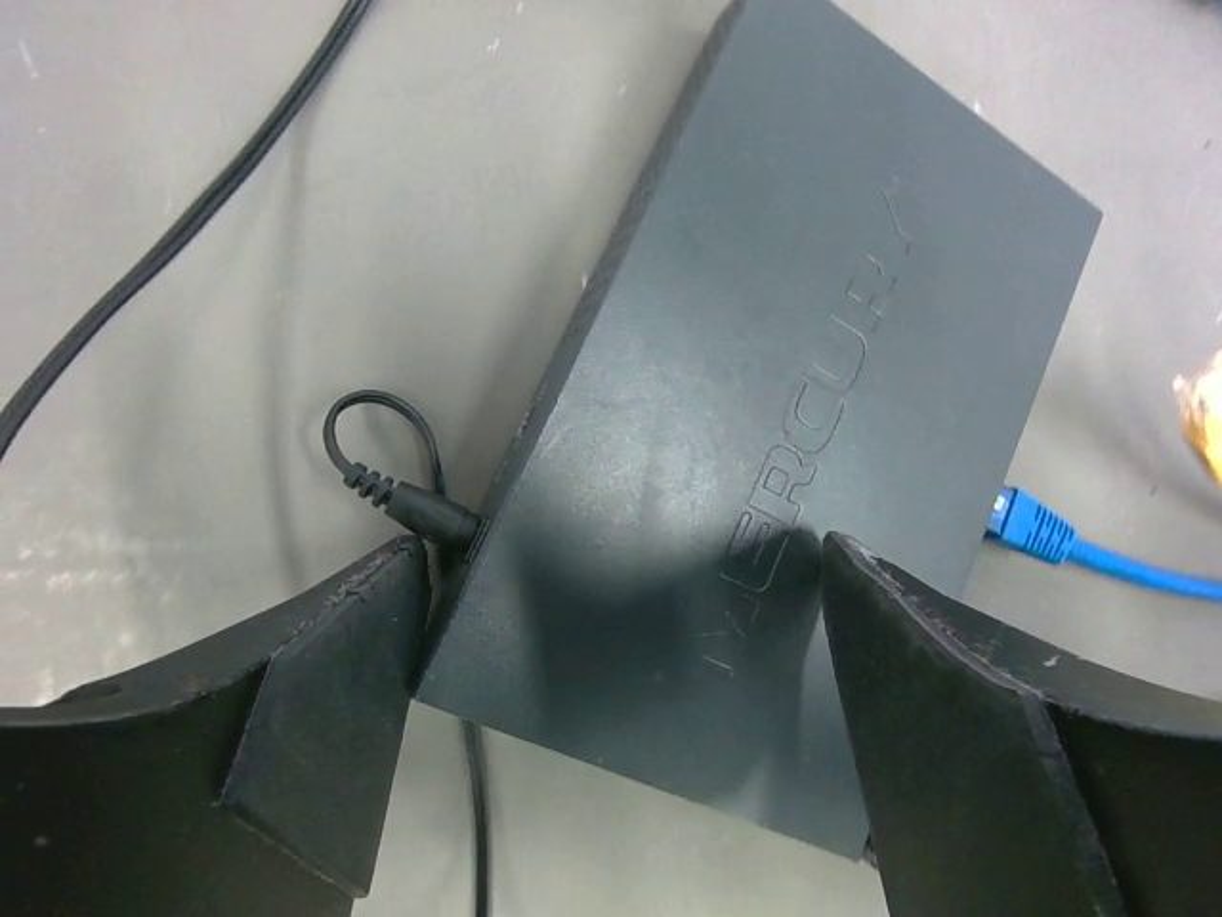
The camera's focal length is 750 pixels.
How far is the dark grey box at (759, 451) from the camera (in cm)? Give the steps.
True size ≈ 15.8 cm
Endpoints: (635, 776), (908, 65)
Size in pixels = √((908 − 635)² + (776 − 65)²) = 762 px
Depth = focal length × true size / size in pixels = 750 × 15.8 / 762 = 15.6 cm
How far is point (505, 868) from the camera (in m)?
0.159
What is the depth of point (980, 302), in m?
0.164
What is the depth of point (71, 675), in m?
0.138
